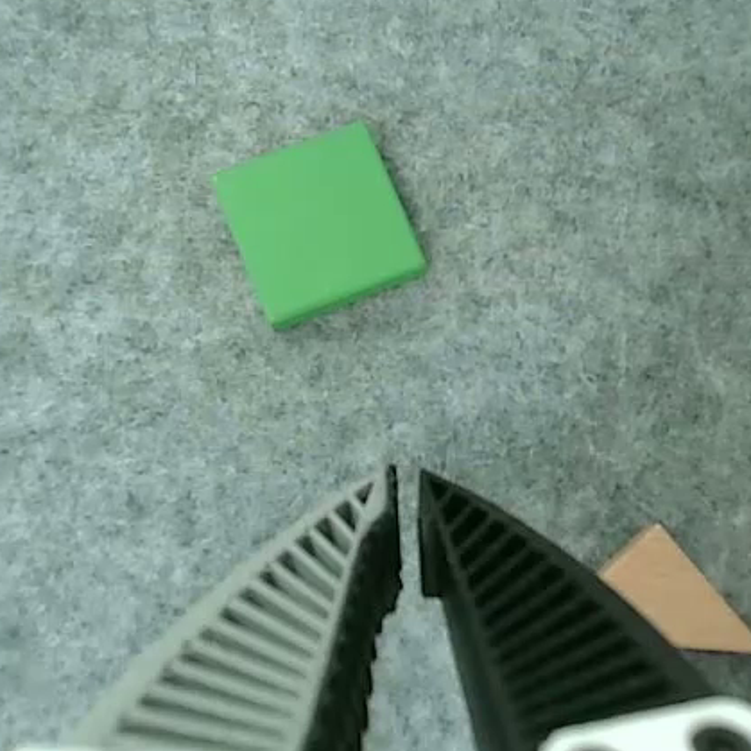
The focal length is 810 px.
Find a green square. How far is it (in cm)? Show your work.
Location: (318, 221)
Endpoints: (240, 254), (397, 193)
Size in the image = sqrt((397 - 240)^2 + (254 - 193)^2) = 168 px
Actual size ≈ 3.6 cm
Distance = focal length * actual size / size in the image = 810 * 3.6 / 168 = 17.4 cm
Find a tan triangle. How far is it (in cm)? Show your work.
Location: (676, 595)
Endpoints: (625, 545), (722, 652)
Size in the image = sqrt((722 - 625)^2 + (652 - 545)^2) = 144 px
Actual size ≈ 3.0 cm
Distance = focal length * actual size / size in the image = 810 * 3.0 / 144 = 16.9 cm
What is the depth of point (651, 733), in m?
0.075
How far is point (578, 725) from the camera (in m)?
0.081
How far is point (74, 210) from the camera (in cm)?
18.0
